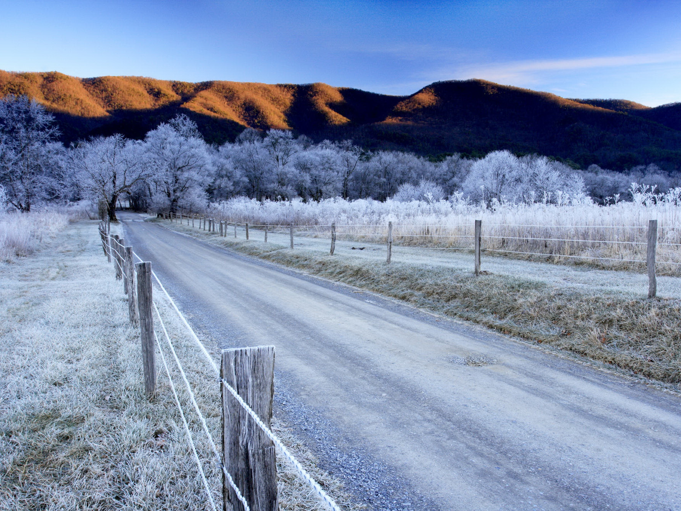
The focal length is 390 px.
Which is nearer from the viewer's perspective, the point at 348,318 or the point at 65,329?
the point at 65,329

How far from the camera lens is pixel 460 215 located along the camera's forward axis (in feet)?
57.0

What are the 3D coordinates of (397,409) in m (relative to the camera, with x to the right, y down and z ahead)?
(0.57, 1.54, 3.86)

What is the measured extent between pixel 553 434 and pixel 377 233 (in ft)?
52.9

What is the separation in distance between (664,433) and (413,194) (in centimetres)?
4836

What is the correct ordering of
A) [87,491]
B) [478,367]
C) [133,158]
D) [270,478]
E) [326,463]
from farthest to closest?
1. [133,158]
2. [478,367]
3. [326,463]
4. [87,491]
5. [270,478]

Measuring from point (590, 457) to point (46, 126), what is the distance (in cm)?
4412

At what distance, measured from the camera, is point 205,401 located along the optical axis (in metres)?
3.88

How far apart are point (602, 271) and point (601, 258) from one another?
1.49 metres

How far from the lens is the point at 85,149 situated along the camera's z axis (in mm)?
50034

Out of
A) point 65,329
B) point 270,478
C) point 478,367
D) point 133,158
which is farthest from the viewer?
point 133,158

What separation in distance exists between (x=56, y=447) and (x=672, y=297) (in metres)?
7.80

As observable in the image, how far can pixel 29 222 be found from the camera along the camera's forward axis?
2184 centimetres

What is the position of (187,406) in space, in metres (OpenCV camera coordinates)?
(-1.44, 1.43, 3.71)

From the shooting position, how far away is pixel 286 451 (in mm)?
1297

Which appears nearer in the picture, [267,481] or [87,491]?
[267,481]

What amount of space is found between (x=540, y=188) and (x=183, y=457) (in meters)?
45.9

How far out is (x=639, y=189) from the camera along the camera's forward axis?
130 feet

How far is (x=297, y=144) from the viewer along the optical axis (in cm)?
6948

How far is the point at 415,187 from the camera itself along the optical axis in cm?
5631

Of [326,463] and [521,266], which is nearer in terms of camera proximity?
[326,463]

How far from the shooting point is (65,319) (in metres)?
6.44

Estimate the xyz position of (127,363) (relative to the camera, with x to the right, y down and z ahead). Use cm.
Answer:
(-247, 126, 459)
